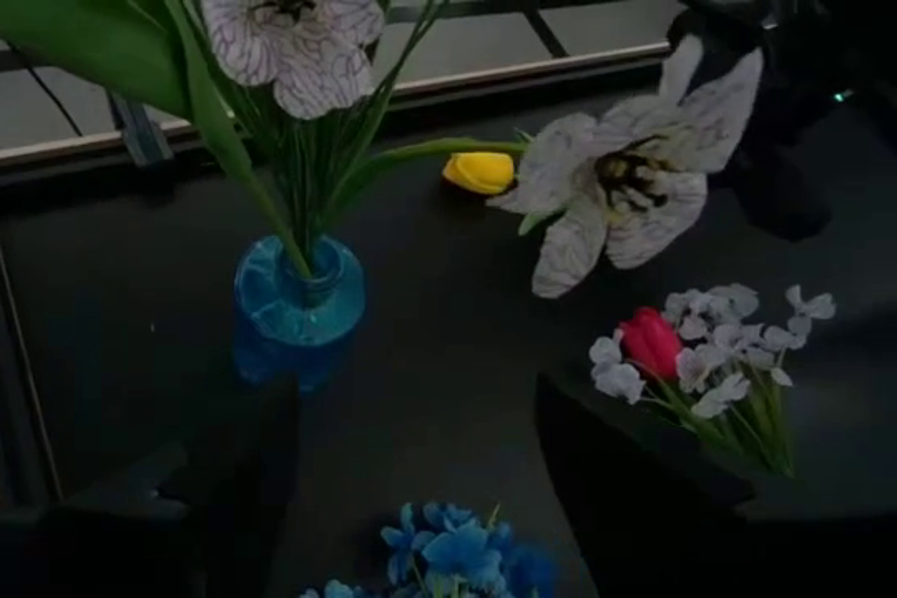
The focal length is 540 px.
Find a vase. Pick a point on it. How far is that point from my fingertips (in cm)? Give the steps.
Where the fingertips would meet: at (420, 397), depth: about 11.0 cm
Vase: at (298, 313), depth: about 23.7 cm
Ahead = object depth - fingertip depth = 23.7 - 11.0 = 12.7 cm
Right of the fingertips: about -4.2 cm
Down from the fingertips: about -1.5 cm
Total distance = sqrt(ahead^2 + right^2 + down^2) = sqrt(12.7^2 + (-4.2)^2 + (-1.5)^2) = 13.5 cm
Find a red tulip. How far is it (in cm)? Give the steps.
Location: (653, 346)
Edge pixels: (631, 321), (677, 373)
Size in the image = sqrt((677 - 631)^2 + (373 - 321)^2) = 69 px
Physical size: about 4.4 cm
Distance from the camera = focal length * physical size / size in the image = 540 * 4.4 / 69 = 34.4 cm
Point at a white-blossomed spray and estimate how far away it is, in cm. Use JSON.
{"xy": [723, 396], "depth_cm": 33.7}
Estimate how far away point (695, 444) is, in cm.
7.1
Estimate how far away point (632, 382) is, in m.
0.32
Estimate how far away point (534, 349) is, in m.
0.36
